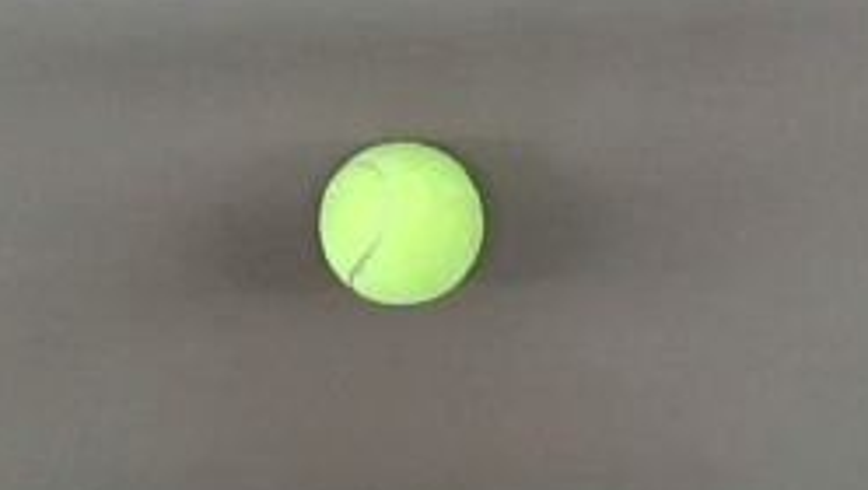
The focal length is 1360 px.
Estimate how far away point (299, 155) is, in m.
0.581
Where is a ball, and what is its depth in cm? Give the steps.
Location: (400, 222)
Opposite edges: (316, 224), (484, 224)
Apparent size = 484 − 316 = 168 px
Actual size ≈ 6.5 cm
Distance from the camera = focal length × actual size / apparent size = 1360 × 6.5 / 168 = 52.6 cm
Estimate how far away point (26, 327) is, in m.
0.597
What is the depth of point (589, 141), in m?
0.580
